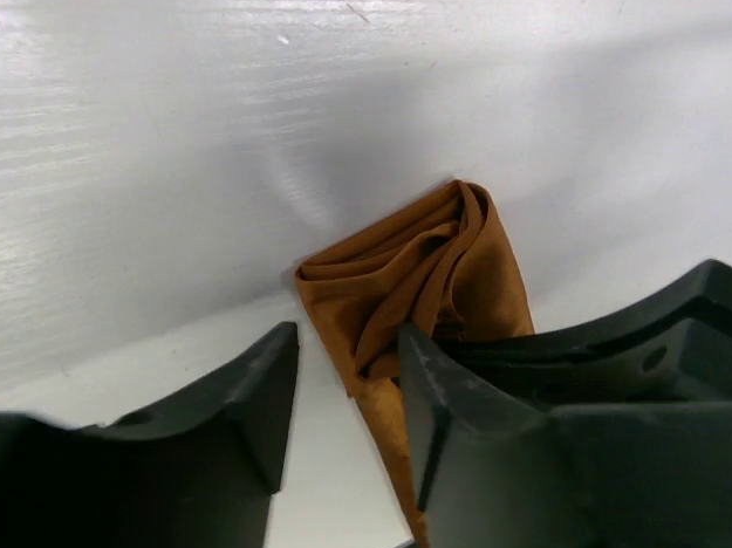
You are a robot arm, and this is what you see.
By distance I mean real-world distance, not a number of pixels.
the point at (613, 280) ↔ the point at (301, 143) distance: 20 cm
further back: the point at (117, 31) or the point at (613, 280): The point at (613, 280)
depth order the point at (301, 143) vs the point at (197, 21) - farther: The point at (301, 143)
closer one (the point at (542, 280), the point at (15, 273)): The point at (15, 273)
